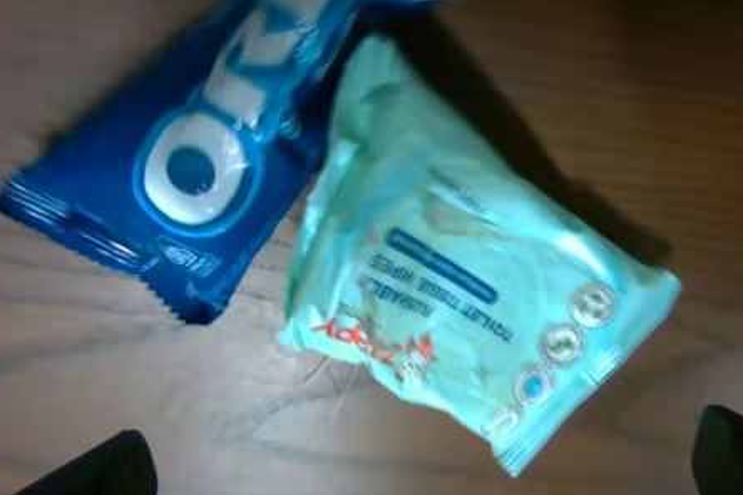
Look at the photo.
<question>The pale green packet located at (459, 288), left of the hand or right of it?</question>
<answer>That's right.</answer>
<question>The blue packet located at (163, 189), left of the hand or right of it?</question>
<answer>That's left.</answer>
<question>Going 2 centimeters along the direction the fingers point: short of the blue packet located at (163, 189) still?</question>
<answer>Yes.</answer>
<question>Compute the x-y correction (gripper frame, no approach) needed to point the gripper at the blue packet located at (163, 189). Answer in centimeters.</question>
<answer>Move the gripper 5.4 centimeters left and 3.8 centimeters up.</answer>
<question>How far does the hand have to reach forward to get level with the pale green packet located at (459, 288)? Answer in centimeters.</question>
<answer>Approx. 6.4 centimeters.</answer>
